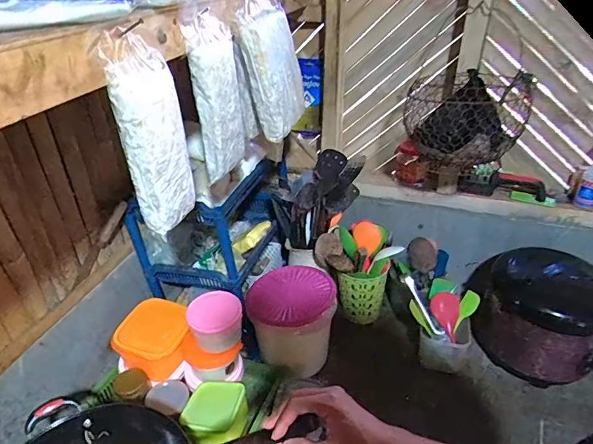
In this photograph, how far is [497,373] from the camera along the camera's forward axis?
1.041 metres

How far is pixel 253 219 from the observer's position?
1.271 meters

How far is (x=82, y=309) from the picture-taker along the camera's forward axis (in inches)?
34.66

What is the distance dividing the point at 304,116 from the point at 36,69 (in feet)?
2.839

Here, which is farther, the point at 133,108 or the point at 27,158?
the point at 27,158

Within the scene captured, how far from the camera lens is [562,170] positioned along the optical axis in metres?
1.054

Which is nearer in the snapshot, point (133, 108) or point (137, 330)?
point (133, 108)

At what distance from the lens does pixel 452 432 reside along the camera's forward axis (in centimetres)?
97.4

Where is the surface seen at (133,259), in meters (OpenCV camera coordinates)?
(-0.391, 0.090, 1.004)

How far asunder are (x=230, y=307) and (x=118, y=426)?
0.291 m

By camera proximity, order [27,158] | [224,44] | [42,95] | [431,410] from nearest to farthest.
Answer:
1. [42,95]
2. [224,44]
3. [27,158]
4. [431,410]

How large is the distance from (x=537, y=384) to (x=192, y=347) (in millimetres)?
784

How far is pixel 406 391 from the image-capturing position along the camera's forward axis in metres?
1.020

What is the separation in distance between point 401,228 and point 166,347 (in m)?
0.692

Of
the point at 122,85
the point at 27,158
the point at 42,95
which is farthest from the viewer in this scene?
the point at 27,158

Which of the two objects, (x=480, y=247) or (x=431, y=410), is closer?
(x=431, y=410)

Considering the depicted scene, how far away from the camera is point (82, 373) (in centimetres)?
90.6

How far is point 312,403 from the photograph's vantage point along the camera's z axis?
452 millimetres

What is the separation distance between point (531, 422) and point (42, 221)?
108.2 cm

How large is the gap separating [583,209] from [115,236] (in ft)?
3.609

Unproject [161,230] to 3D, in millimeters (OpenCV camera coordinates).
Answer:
(-177, 12, 548)

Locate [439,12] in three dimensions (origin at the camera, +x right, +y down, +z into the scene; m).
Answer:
(0.363, -0.533, 1.061)

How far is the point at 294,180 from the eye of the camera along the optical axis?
1.241 metres
